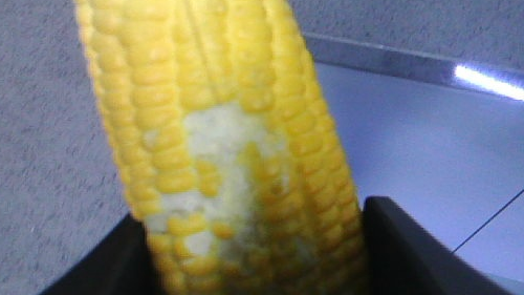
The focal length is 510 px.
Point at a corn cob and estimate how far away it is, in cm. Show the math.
Position in the image: (228, 157)
Edge pixels: (116, 159), (322, 98)
Apparent size = √((322 − 116)² + (159 − 98)²) = 215 px
Actual size ≈ 4.2 cm
Depth = focal length × actual size / apparent size = 510 × 4.2 / 215 = 10.0 cm
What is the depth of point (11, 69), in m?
0.500
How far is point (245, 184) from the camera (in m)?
0.094
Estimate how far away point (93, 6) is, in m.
0.095
